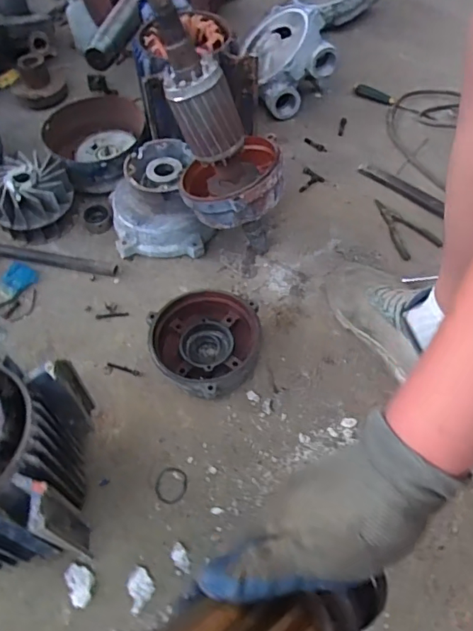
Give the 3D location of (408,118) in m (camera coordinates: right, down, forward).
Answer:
(0.350, -0.398, 1.028)

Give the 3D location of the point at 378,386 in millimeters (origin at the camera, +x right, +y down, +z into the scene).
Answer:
(203, 101, 726)

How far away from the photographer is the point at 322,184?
3.121 ft

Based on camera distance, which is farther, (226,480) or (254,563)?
(226,480)

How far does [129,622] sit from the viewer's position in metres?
0.567

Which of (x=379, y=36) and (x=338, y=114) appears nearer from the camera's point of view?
(x=338, y=114)

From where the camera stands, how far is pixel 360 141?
1008mm

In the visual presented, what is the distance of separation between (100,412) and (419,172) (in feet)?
2.339

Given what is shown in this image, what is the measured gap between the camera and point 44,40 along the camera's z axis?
1.167 m

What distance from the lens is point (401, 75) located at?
1.102m

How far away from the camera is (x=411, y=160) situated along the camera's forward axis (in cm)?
97.7

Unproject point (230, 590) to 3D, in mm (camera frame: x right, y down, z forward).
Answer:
(-3, 142, 263)

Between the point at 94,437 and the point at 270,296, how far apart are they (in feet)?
1.128

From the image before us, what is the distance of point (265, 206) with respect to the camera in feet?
2.426

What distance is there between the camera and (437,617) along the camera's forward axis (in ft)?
1.891

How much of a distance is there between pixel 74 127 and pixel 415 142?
66.2 centimetres

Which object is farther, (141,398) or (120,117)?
(120,117)

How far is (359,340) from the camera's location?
0.768 meters

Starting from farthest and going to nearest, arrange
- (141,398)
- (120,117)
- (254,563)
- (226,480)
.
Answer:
1. (120,117)
2. (141,398)
3. (226,480)
4. (254,563)

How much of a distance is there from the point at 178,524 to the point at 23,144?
83.0 cm

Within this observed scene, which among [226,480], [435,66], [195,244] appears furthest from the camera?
[435,66]

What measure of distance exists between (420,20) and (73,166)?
0.919 meters

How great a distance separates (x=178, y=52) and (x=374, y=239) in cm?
44.3
